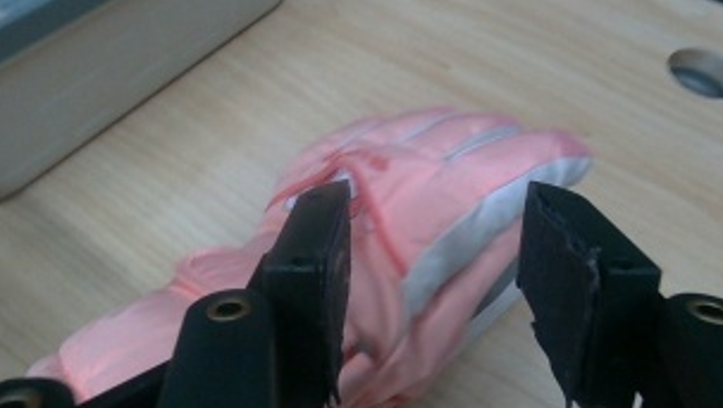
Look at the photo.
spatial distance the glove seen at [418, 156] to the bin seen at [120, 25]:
7.2 inches
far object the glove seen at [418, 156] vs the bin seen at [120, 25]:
the bin
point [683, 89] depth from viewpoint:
13.0 inches
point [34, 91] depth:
10.0 inches
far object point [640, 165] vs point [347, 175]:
point [640, 165]
